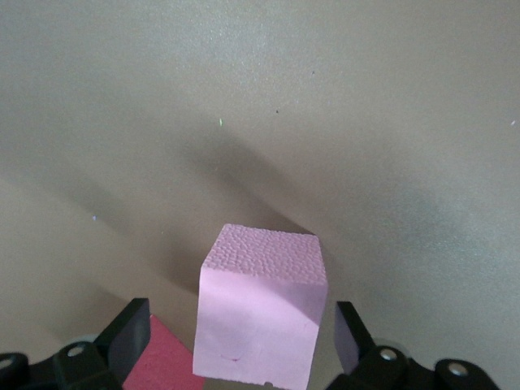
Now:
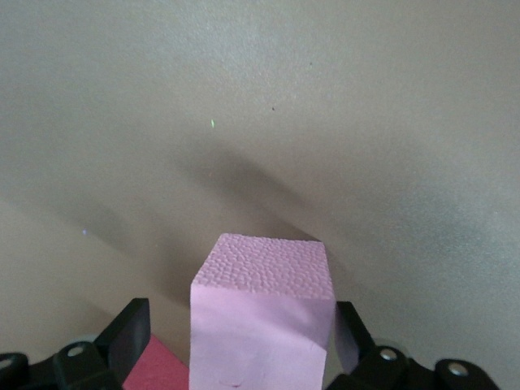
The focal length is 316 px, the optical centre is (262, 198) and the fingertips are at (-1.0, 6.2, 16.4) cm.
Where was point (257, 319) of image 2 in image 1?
[259, 300]
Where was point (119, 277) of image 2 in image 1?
[125, 261]
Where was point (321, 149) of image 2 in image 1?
[319, 150]
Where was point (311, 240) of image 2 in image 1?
[307, 234]
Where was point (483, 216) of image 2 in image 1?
[460, 217]
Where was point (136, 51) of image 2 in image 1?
[152, 52]
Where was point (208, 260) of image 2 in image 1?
[214, 247]
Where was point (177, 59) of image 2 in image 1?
[190, 61]
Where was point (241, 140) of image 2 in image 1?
[246, 138]
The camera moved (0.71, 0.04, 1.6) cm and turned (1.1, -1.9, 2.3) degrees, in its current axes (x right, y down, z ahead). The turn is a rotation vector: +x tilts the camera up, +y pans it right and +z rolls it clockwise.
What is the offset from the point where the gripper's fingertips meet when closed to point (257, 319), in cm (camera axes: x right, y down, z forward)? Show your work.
Match in image 1: (259, 300)
Lens distortion: small
Without the rotation = (259, 300) rotated by (-1.1, 1.9, -2.3) degrees = (274, 307)
Shift in x = 274 - 257 = 17 px
Pixels from centre = 274 - 262 = 12 px
Depth = (focal length * move right - pixels from centre * move ahead) / shift = (316 * 0.71 - 12 * 1.6) / 17 = (224.36 - 19.2) / 17 = 205.16 / 17 = 12.1 cm
Right of the camera = (x - centre x) * depth / focal length = (257 - 262) * 12.1 / 316 = -0.2 cm
Down from the camera = (y - centre y) * depth / focal length = (319 - 198) * 12.1 / 316 = 4.6 cm
Offset = (right, down, depth) - fingertips = (-0.2, 4.6, 12.1) - (-1.0, 6.2, 16.4) = (0.8, -1.6, -4.3) cm
Between the fingers? no
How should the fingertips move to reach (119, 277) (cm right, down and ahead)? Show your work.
Match in image 1: (125, 261)
Lens distortion: small
Without the rotation = (125, 261) rotated by (-1.1, 1.9, -2.3) degrees = (139, 272)
Shift in x = 139 - 119 = 20 px
Pixels from centre = 139 - 262 = -123 px
Depth = (focal length * move right - pixels from centre * move ahead) / shift = (316 * 0.71 - (-123) * 1.6) / 20 = (224.36 - (-196.8)) / 20 = 421.16 / 20 = 21.1 cm
Right of the camera ≈ -9.7 cm
Down from the camera ≈ 5.3 cm
Offset = (right, down, depth) - fingertips = (-9.7, 5.3, 21.1) - (-1.0, 6.2, 16.4) = (-8.7, -0.9, 4.7) cm
Between the fingers? no
